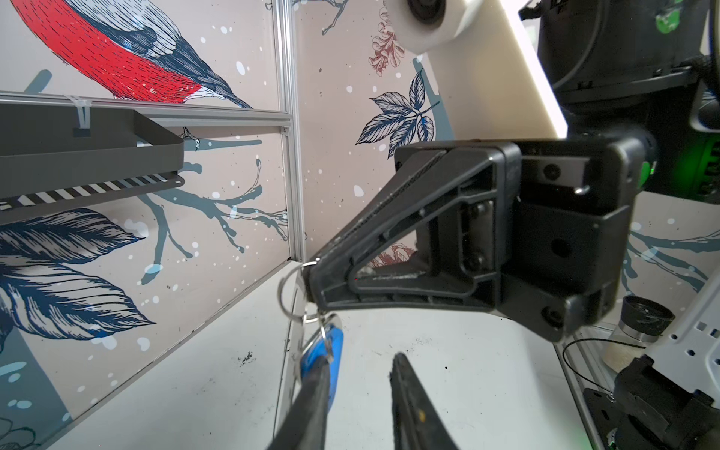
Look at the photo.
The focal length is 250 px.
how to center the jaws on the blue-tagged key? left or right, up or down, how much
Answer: Left: 16 mm / up: 4 mm.
